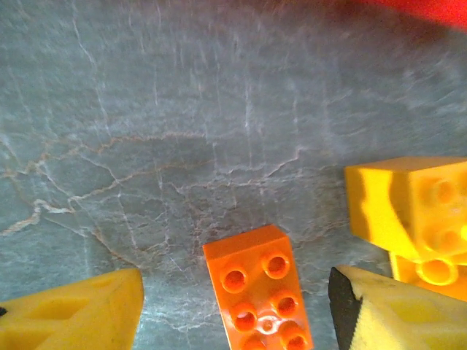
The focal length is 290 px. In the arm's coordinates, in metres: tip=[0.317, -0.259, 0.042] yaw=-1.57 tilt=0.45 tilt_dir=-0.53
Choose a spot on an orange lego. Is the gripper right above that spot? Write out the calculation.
Orange lego: pixel (252, 267)
Where the gripper would land: (228, 272)
Gap right in the image ≈ 0.009 m
Gap up in the image ≈ 0.000 m
Image right, in the arm's axes = (cos(yaw), sin(yaw)) = (cos(-1.57), sin(-1.57)) = (0.001, -1.000)
Image up, in the arm's axes = (-sin(yaw), cos(yaw)) = (1.000, 0.001)
Move = gap right · image right + gap up · image up = 0.009 · (0.001, -1.000) + 0.000 · (1.000, 0.001) = (0.000, -0.009) m
Target = tip + move = (0.317, -0.259) + (0.000, -0.009) = (0.317, -0.268) m
Length of the move = √(0.000² + (-0.009)²) = 0.009 m
Lined up (within 0.02 m)? 0.009 < 0.02, so yes
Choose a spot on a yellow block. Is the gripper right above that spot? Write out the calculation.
Yellow block: pixel (407, 200)
Where the gripper would land: (228, 272)
Gap right in the image ≈ 0.059 m
Gap up in the image ≈ 0.024 m
Image right, in the arm's axes = (cos(yaw), sin(yaw)) = (cos(-1.57), sin(-1.57)) = (0.001, -1.000)
Image up, in the arm's axes = (-sin(yaw), cos(yaw)) = (1.000, 0.001)
Move = gap right · image right + gap up · image up = 0.059 · (0.001, -1.000) + 0.024 · (1.000, 0.001) = (0.024, -0.059) m
Target = tip + move = (0.317, -0.259) + (0.024, -0.059) = (0.341, -0.318) m
Length of the move = √(0.024² + (-0.059)²) = 0.064 m
Lined up (within 0.02 m)? 0.064 ≥ 0.02, so no
